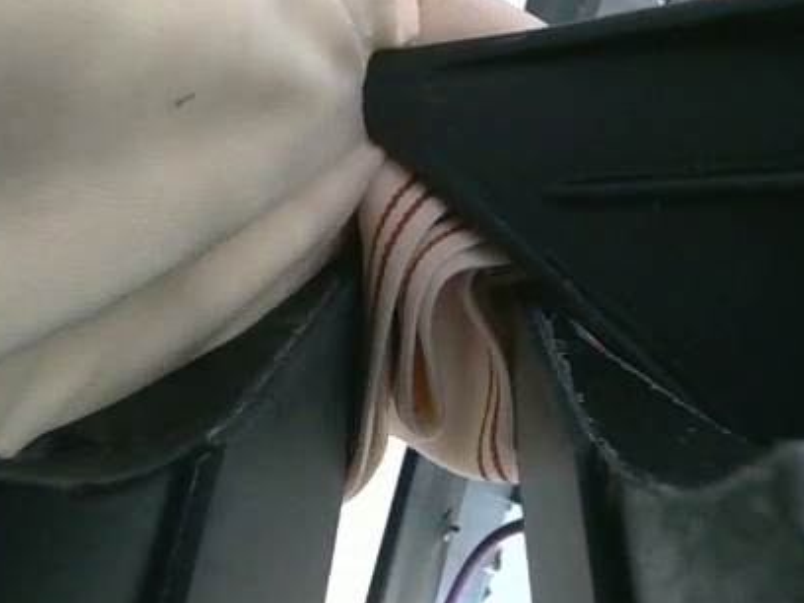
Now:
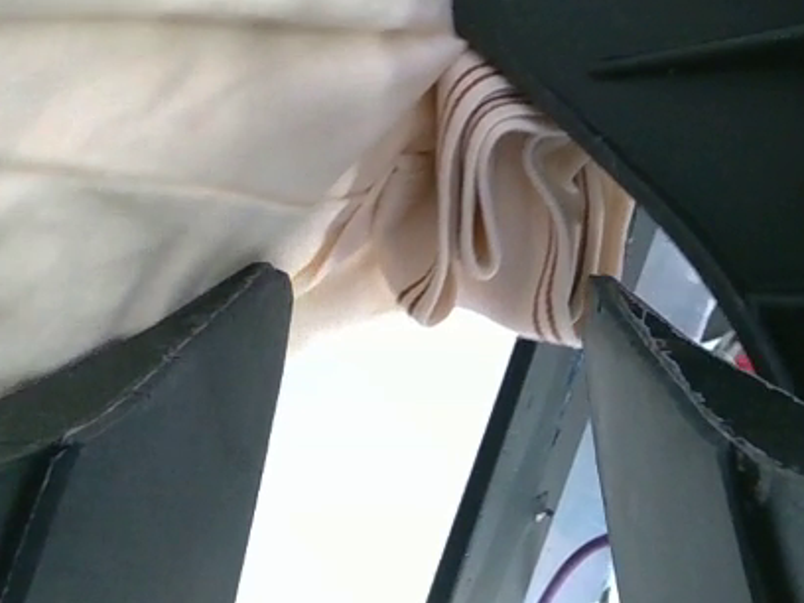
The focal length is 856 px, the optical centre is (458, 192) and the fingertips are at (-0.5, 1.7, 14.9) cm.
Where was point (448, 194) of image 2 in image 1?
[387, 345]
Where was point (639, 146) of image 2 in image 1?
[613, 288]
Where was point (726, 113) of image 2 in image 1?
[724, 259]
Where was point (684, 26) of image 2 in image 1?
[665, 151]
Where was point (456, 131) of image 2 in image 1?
[396, 272]
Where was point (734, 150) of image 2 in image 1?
[737, 304]
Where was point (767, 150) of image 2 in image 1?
[778, 306]
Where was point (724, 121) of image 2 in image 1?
[723, 268]
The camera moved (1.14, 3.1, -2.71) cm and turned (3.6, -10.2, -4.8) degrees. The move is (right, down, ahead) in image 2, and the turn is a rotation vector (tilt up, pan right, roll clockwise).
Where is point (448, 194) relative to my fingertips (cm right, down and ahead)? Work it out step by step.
Match in image 1: (387, 345)
Lens distortion: small
Without the rotation = (387, 345) rotated by (-3.6, 10.2, 4.8) degrees = (525, 401)
Disparity in y = 401 − 194 = 207 px
Pixels from centre = 401 − 192 = 209 px
Depth = (focal length × move down − pixels from centre × move ahead) ÷ disparity = (856 × 3.1 − 209 × (-2.71)) ÷ 207 = (2653.6 − (-566.39)) ÷ 207 = 3219.99 ÷ 207 = 15.6 cm
Right of the camera = (x − centre x) × depth ÷ focal length = (448 − 458) × 15.6 ÷ 856 = -0.2 cm
Down from the camera = (y − centre y) × depth ÷ focal length = (194 − 192) × 15.6 ÷ 856 = 0.0 cm
From the fingertips = (right, down, depth) − fingertips = (-0.2, 0.0, 15.6) − (-0.5, 1.7, 14.9) = (0.3, -1.7, 0.7) cm
Would the fingertips close on that exact spot? no
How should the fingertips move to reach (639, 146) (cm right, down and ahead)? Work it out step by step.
Match in image 1: (613, 288)
Lens distortion: small
Without the rotation = (613, 288) rotated by (-3.6, 10.2, 4.8) degrees = (768, 369)
Disparity in y = 369 − 146 = 223 px
Pixels from centre = 369 − 192 = 177 px
Depth = (focal length × move down − pixels from centre × move ahead) ÷ disparity = (856 × 3.1 − 177 × (-2.71)) ÷ 223 = (2653.6 − (-479.67)) ÷ 223 = 3133.27 ÷ 223 = 14.1 cm
Right of the camera = (x − centre x) × depth ÷ focal length = (639 − 458) × 14.1 ÷ 856 = 3.0 cm
Down from the camera = (y − centre y) × depth ÷ focal length = (146 − 192) × 14.1 ÷ 856 = -0.8 cm
From the fingertips = (right, down, depth) − fingertips = (3.0, -0.8, 14.1) − (-0.5, 1.7, 14.9) = (3.5, -2.5, -0.8) cm
Would the fingertips close on that exact spot? no
